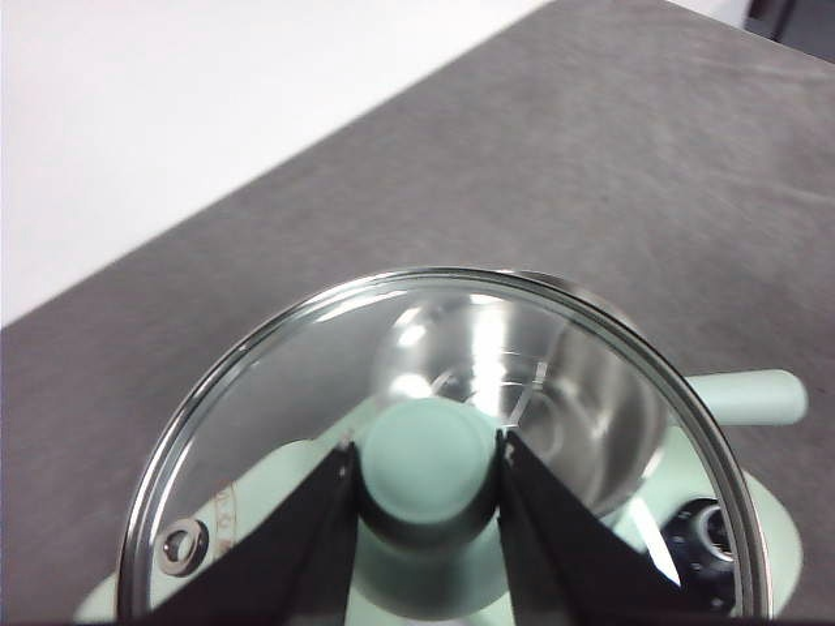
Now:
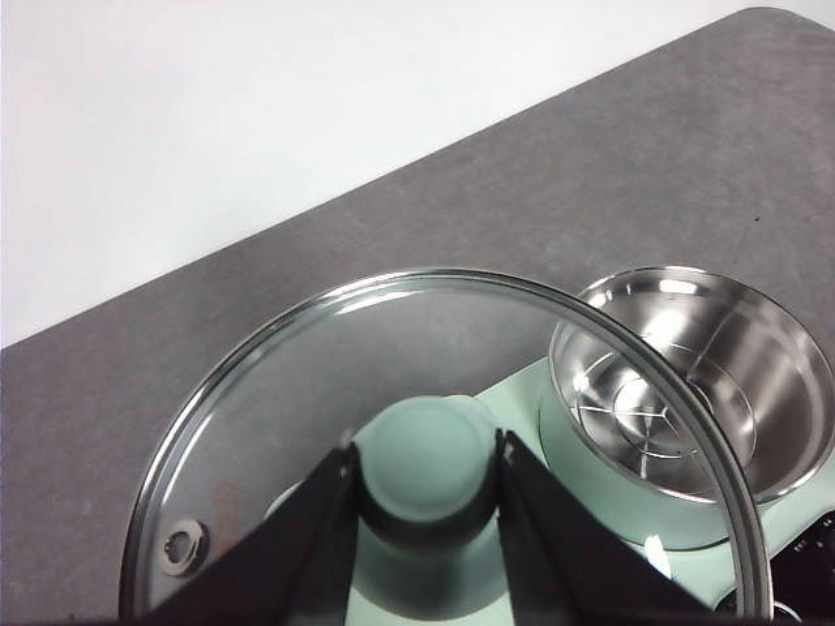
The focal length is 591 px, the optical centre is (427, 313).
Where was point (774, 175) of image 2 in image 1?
[617, 152]
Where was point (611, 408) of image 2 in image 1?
hidden
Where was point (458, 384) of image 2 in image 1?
[307, 425]
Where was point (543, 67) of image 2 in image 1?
[377, 65]
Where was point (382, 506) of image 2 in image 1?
moved
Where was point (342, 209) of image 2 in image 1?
[175, 243]
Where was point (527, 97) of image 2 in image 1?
[367, 98]
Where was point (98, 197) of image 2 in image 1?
out of view
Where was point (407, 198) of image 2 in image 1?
[247, 222]
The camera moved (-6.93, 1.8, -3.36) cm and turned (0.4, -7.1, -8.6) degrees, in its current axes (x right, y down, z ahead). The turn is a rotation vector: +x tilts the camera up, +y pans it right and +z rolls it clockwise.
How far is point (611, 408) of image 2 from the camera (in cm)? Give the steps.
In image 1: hidden, so can't triangulate
Depth ≈ 34.5 cm
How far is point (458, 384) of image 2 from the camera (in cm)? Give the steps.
In image 1: (307, 425)
Lens distortion: small
With the camera's turn undone = (307, 425) rotated by (-0.4, 7.1, 8.6) degrees = (366, 414)
Disparity in x = 366 − 458 = -92 px
Pixels from centre = 366 − 427 = -61 px
Depth = (focal length × move right − pixels from centre × move ahead) ÷ disparity = (591 × (-6.93) − (-61) × (-3.36)) ÷ (-92) = (-4095.63 − 204.96) ÷ (-92) = -4300.59 ÷ (-92) = 46.7 cm
